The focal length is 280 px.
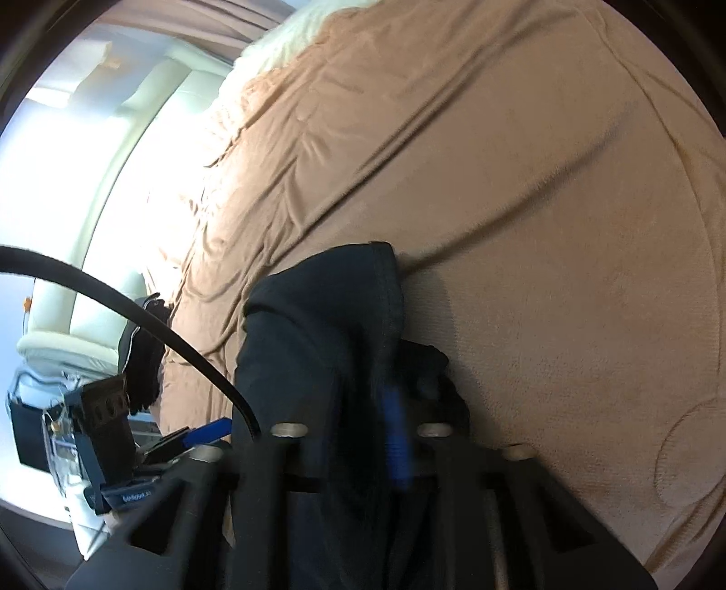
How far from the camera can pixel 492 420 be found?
139mm

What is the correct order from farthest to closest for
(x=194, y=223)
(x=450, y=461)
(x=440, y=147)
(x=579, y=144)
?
1. (x=194, y=223)
2. (x=440, y=147)
3. (x=579, y=144)
4. (x=450, y=461)

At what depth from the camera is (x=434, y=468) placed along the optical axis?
6.4 centimetres

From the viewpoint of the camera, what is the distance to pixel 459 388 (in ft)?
0.521

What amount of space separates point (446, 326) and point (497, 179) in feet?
0.362

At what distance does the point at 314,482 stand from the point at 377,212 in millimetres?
222

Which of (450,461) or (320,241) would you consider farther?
(320,241)

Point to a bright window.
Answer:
(68, 159)

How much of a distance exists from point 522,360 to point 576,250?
0.072 m

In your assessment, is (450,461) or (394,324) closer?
(450,461)

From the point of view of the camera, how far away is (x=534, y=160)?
0.152m

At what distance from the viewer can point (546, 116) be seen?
148 millimetres

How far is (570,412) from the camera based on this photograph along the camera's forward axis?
0.110m

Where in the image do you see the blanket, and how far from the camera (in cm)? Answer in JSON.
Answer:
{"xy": [521, 226], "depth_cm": 15.4}

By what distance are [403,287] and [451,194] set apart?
0.080m

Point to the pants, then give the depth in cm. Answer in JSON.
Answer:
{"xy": [327, 344], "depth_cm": 14.8}

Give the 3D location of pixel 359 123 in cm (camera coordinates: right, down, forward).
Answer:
(-0.2, -22.0, 29.9)

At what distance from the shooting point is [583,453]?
3.78 inches

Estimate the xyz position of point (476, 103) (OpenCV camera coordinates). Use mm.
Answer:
(106, -183, 197)

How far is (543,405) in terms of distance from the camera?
122 mm
